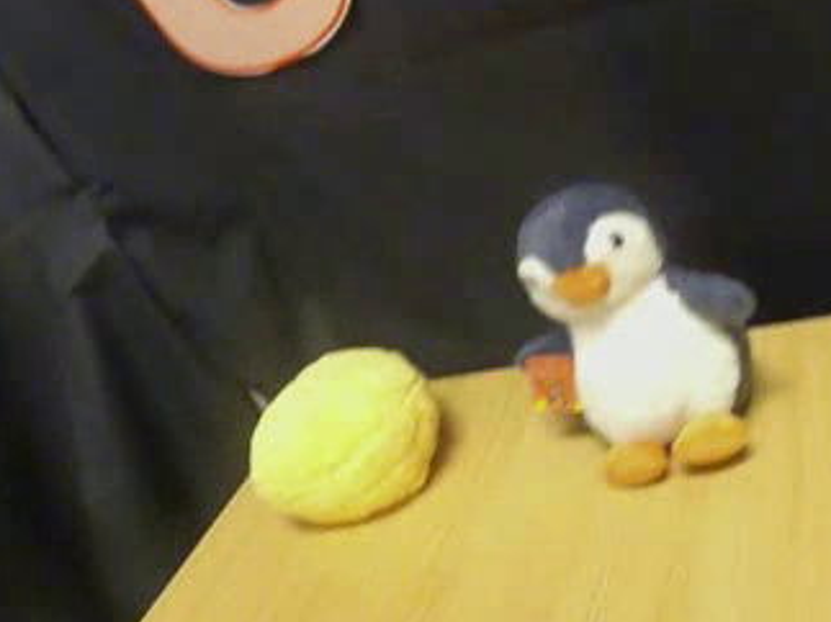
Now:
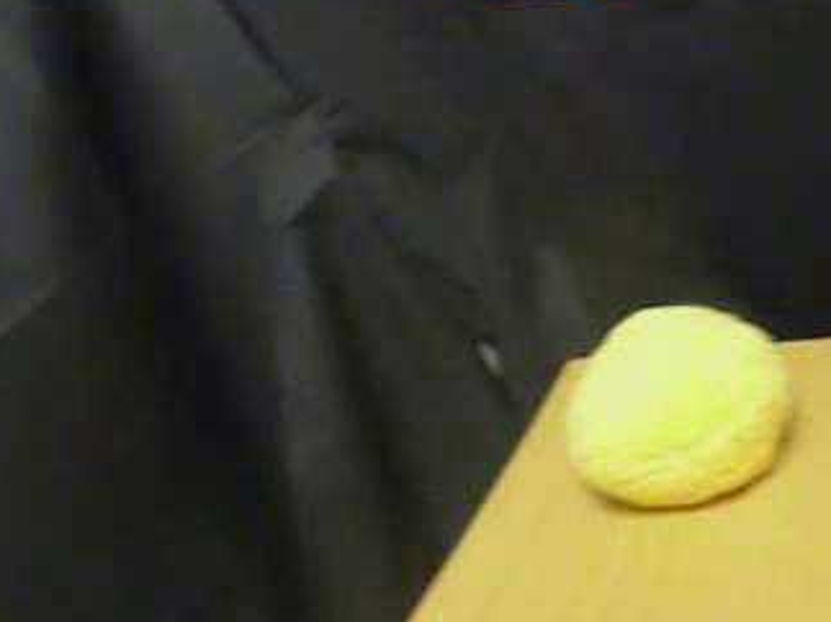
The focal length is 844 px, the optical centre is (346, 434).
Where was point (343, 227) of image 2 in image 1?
[118, 292]
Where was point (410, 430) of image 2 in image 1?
[188, 467]
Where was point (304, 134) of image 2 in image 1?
[81, 212]
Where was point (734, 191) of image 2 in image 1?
[435, 239]
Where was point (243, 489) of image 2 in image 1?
[36, 525]
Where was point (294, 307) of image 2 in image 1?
[73, 363]
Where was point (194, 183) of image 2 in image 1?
out of view
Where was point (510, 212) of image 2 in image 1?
[260, 269]
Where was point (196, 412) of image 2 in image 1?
out of view
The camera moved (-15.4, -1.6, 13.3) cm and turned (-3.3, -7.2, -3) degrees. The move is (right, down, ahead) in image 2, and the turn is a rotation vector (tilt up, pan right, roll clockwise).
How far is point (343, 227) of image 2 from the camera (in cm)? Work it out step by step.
Match in image 1: (118, 292)
Lens distortion: too large to triangulate
Estimated depth ≈ 95.6 cm
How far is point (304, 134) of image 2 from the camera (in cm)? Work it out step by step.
Match in image 1: (81, 212)
Lens distortion: too large to triangulate
Estimated depth ≈ 93.3 cm
